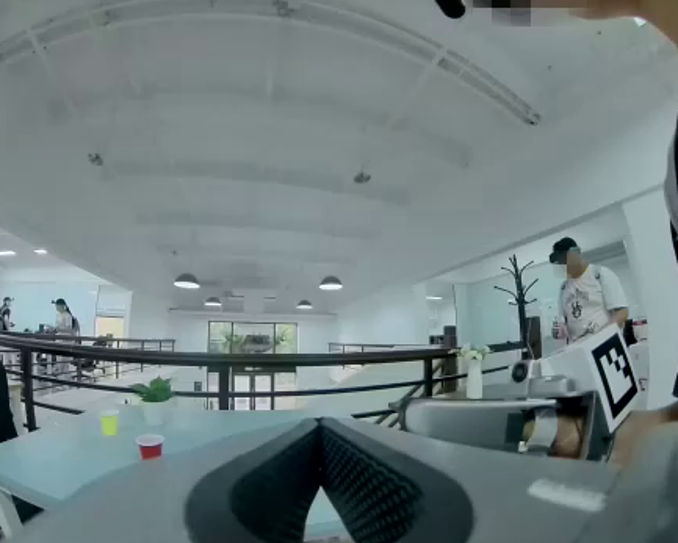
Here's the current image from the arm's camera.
The distance between the camera and point (389, 255) comes out to 5.42 m.
Measured from the camera, point (224, 370) is 1.17 m away.
The camera depth at point (260, 244) is 5.69 m.
The depth of point (467, 337) is 4.94 m.
For point (384, 226) versus point (381, 204), closer to the camera is point (381, 204).
The estimated depth of point (188, 298) from the camera is 5.94 m.
